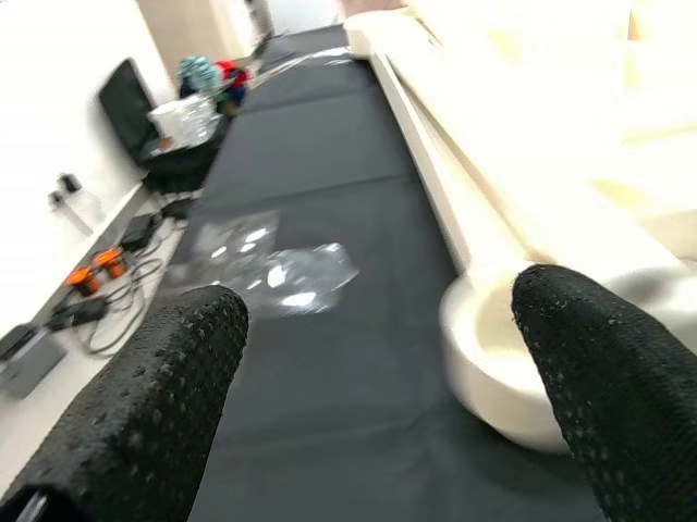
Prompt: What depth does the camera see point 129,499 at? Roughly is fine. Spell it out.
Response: six centimetres

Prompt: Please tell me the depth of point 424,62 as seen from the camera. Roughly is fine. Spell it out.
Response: thirty-two centimetres

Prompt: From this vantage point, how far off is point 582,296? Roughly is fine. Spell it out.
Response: eight centimetres

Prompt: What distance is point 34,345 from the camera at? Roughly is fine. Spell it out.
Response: one hundred nine centimetres

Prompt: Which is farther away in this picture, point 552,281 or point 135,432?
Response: point 552,281

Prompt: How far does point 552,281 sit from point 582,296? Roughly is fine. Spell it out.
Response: one centimetre

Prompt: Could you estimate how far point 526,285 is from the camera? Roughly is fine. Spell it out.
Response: ten centimetres

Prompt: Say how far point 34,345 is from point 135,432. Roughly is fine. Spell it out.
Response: one hundred twenty-nine centimetres

